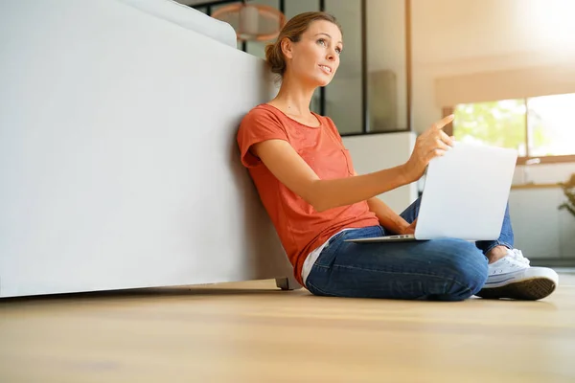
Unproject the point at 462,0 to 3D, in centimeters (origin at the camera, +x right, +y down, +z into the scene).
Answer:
(149, -163, 565)

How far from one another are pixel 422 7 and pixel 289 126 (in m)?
4.31

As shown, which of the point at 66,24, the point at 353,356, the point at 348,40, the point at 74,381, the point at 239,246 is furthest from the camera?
the point at 348,40

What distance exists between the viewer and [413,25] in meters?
5.79

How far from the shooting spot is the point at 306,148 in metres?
1.87

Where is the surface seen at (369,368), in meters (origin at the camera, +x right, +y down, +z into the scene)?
(0.08, 0.17, 0.64)

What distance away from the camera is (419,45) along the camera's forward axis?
6258mm

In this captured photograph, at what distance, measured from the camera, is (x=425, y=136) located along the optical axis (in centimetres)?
146

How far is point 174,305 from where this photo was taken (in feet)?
4.76

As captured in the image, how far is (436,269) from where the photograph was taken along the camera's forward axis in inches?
61.4

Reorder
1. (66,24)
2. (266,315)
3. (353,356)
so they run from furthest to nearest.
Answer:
1. (66,24)
2. (266,315)
3. (353,356)

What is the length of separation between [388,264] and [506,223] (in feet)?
1.43

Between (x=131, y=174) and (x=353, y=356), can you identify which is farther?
(x=131, y=174)

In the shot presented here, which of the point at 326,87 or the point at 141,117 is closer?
the point at 141,117

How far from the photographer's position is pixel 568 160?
17.7 ft

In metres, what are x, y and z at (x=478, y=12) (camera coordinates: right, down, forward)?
(1.64, -1.53, 5.67)

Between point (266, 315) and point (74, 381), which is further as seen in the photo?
point (266, 315)

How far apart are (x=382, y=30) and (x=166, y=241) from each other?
3.19 m

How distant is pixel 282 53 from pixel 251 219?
0.52m

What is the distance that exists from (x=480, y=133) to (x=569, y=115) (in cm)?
94

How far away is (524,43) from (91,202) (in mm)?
5403

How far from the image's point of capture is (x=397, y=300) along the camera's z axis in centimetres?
162

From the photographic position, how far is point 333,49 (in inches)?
78.0
